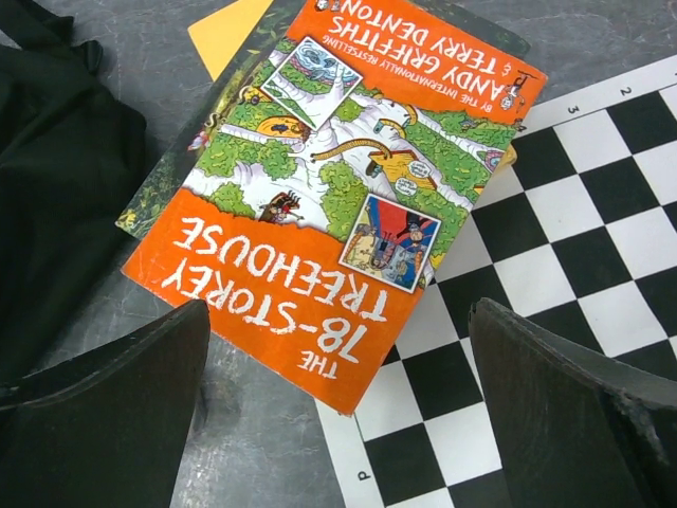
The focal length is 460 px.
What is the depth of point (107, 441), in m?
0.085
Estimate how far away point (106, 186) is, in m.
0.275
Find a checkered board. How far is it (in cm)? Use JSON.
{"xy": [624, 240], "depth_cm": 27.9}
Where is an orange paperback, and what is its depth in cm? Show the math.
Location: (307, 228)
Endpoints: (223, 114), (448, 247)
Span in pixels = sqrt((448 - 223)**2 + (247 - 114)**2) = 261 px
Actual span ~ 13.2 cm
Depth = focal length * actual span / span in pixels = 460 * 13.2 / 261 = 23.3 cm
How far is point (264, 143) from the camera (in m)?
0.232
